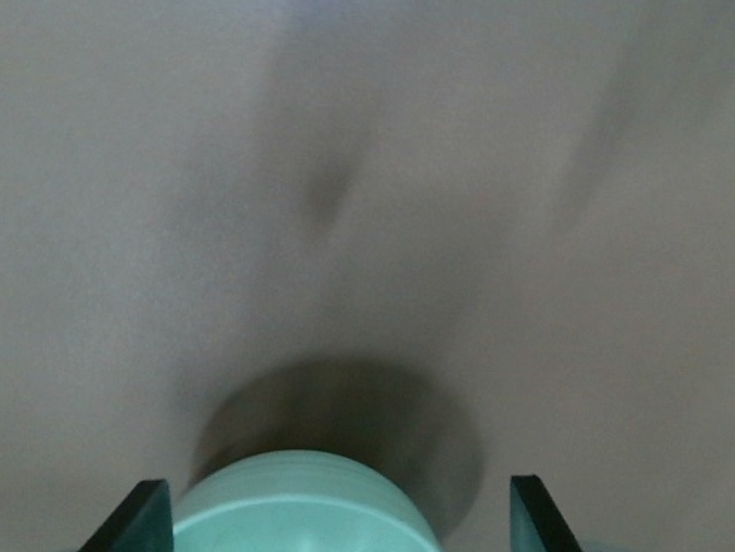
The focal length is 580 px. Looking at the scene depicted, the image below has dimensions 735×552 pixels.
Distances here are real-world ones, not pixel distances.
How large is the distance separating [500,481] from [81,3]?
0.842ft

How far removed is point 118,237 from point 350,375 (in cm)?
10.7

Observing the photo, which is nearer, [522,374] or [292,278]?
[292,278]

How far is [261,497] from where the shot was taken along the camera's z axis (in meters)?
0.195

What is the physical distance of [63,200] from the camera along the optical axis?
21.1cm

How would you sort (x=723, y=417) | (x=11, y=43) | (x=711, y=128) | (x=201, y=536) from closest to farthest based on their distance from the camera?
(x=11, y=43), (x=711, y=128), (x=201, y=536), (x=723, y=417)

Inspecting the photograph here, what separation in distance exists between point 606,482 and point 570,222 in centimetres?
13.7

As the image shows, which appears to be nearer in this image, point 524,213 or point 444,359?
point 524,213

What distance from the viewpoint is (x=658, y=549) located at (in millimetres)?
293

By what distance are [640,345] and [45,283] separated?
0.807 ft

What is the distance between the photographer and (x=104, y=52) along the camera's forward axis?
19.3 cm

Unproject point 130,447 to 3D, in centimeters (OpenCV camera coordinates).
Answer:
(-10.4, 7.5, 25.4)

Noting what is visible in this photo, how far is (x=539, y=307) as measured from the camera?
0.780 ft

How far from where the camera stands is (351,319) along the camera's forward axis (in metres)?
0.236

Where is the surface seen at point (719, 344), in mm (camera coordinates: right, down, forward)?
(156, 30, 250)

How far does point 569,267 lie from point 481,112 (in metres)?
0.073

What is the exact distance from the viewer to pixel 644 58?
20.2 cm

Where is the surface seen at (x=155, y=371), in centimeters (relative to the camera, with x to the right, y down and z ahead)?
(-8.8, 4.0, 24.1)

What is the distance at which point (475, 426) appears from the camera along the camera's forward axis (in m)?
0.259

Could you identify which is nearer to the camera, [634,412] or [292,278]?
[292,278]

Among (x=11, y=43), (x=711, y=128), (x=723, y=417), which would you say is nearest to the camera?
(x=11, y=43)

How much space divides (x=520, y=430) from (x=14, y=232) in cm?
22.4

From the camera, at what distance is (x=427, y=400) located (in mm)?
253
